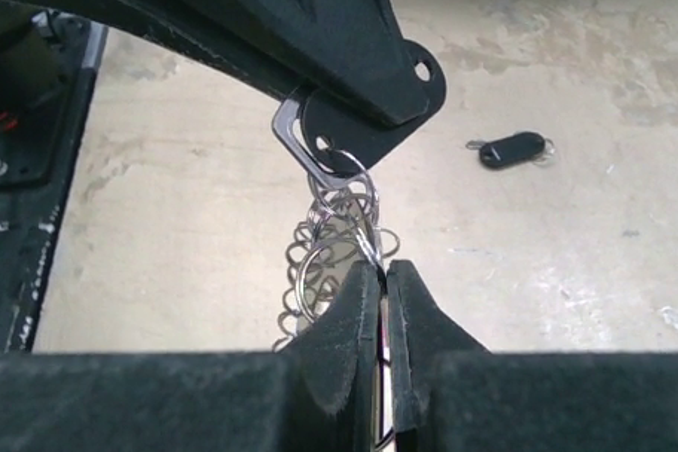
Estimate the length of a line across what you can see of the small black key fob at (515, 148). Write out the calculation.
Actual size ≈ 5.0 cm
Edges: (479, 159), (546, 140)
Size in pixels = √((546 - 479)² + (159 - 140)²) = 70 px
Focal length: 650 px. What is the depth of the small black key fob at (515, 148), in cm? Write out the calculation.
Depth = focal length · actual size / size in pixels = 650 · 5.0 / 70 = 46.4 cm
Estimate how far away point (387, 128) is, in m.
0.154
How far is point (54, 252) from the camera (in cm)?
42.4
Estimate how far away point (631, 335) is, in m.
0.360
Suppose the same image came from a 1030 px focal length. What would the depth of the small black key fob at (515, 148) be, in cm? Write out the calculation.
Depth = focal length · actual size / size in pixels = 1030 · 5.0 / 70 = 73.6 cm
